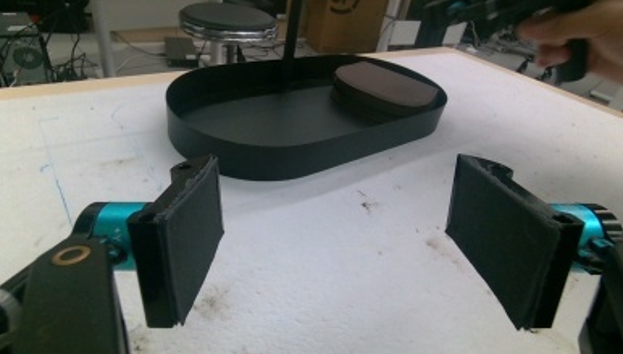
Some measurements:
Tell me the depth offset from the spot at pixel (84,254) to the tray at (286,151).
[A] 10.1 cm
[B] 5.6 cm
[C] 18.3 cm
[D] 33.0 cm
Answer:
C
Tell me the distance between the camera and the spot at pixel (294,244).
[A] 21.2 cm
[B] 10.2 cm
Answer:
A
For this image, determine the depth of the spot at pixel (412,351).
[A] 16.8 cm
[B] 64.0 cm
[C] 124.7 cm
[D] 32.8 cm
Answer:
A
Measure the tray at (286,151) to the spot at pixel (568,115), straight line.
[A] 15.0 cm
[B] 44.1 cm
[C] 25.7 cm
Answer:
B
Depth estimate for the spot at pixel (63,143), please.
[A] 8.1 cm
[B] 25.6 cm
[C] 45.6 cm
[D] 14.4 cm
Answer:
B
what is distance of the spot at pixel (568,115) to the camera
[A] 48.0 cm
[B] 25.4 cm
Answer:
A
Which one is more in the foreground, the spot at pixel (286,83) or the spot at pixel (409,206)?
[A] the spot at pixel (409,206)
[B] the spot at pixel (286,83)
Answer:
A
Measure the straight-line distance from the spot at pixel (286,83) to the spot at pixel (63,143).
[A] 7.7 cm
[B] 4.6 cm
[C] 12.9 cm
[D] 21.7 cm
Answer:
D
